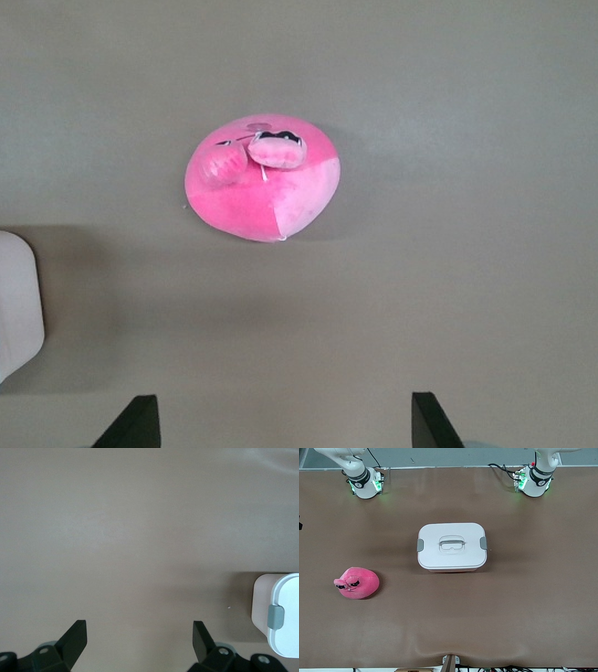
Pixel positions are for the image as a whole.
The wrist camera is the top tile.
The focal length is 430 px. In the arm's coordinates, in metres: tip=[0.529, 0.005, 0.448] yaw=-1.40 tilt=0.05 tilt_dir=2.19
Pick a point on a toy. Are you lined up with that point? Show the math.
Toy: pixel (266, 179)
Where the gripper would land: (316, 244)
Gap right in the image ≈ -0.049 m
Gap up in the image ≈ 0.089 m
Image right, in the arm's axes = (cos(yaw), sin(yaw)) = (cos(-1.40), sin(-1.40)) = (0.170, -0.985)
Image up, in the arm's axes = (-sin(yaw), cos(yaw)) = (0.985, 0.170)
Move = gap right × image right + gap up × image up = -0.049 × (0.170, -0.985) + 0.089 × (0.985, 0.170) = (0.079, 0.063) m
Goal = tip + move = (0.529, 0.005) + (0.079, 0.063) = (0.608, 0.068) m
Length of the move = √(0.079² + 0.063²) = 0.101 m
Lined up (within 0.02 m)? 0.101 ≥ 0.02, so no
